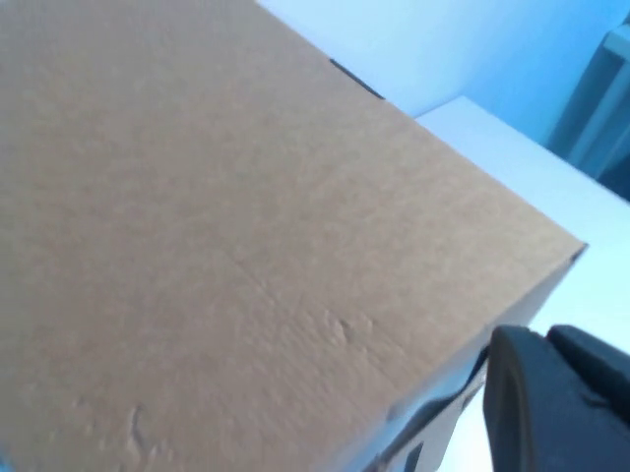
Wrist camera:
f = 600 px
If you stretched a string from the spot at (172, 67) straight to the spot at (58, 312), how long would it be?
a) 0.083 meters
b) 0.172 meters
b
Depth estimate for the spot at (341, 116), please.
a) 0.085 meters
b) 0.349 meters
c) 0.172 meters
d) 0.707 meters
b
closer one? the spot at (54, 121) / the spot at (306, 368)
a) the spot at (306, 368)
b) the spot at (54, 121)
a
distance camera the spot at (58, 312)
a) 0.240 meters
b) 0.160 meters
a
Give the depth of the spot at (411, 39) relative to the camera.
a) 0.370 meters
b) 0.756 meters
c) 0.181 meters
b
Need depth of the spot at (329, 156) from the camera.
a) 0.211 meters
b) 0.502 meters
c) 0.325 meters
c
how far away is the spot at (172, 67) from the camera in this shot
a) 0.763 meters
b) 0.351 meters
b
